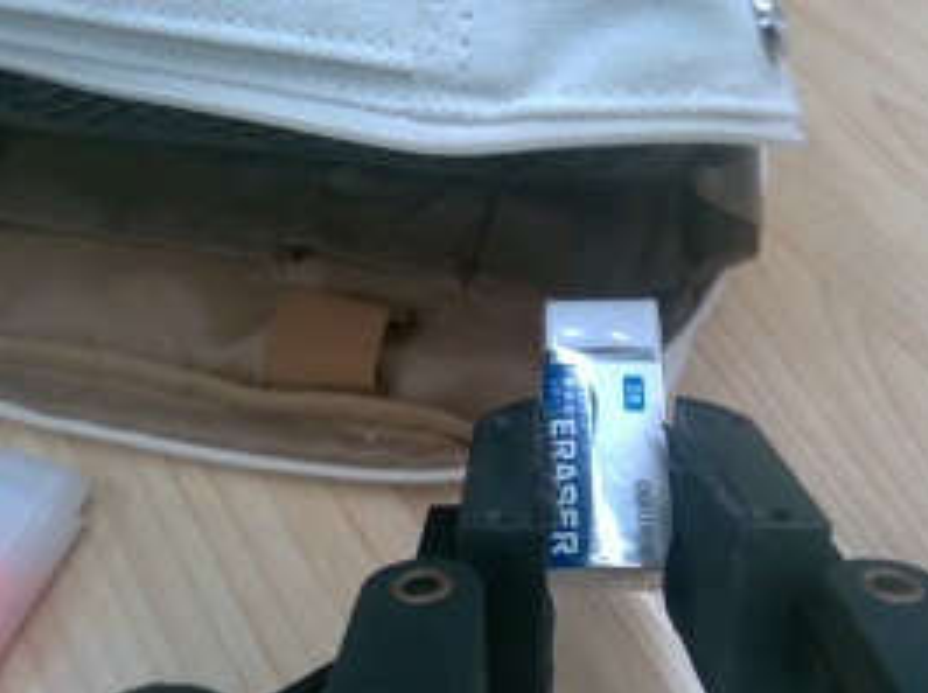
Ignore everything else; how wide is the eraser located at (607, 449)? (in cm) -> 1.4
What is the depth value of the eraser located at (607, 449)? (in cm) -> 9.3
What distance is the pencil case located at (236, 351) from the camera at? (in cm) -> 17.1
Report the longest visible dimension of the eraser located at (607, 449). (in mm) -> 35
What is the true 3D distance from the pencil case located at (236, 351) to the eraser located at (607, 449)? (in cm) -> 11.2
